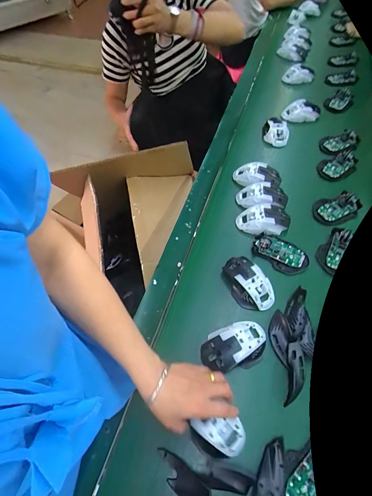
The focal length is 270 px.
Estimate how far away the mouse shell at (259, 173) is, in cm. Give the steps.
Edge pixels: (232, 176), (278, 173)
True size ≈ 11.6 cm
Apparent size = √((278 - 232)² + (176 - 173)²) = 46 px
Depth = focal length × true size / apparent size = 270 × 11.6 / 46 = 68.1 cm
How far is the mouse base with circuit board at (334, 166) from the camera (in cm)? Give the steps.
Edge pixels: (319, 175), (357, 159)
True size ≈ 10.7 cm
Apparent size = √((357 - 319)² + (175 - 159)²) = 41 px
Depth = focal length × true size / apparent size = 270 × 10.7 / 41 = 70.5 cm
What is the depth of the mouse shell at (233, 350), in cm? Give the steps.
Edge pixels: (201, 361), (264, 332)
True size ≈ 11.8 cm
Apparent size = √((264 - 201)² + (361 - 332)²) = 69 px
Depth = focal length × true size / apparent size = 270 × 11.8 / 69 = 46.2 cm
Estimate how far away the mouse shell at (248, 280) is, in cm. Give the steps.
Edge pixels: (230, 257), (266, 310)
True size ≈ 12.2 cm
Apparent size = √((266 - 230)² + (310 - 257)²) = 64 px
Depth = focal length × true size / apparent size = 270 × 12.2 / 64 = 51.5 cm
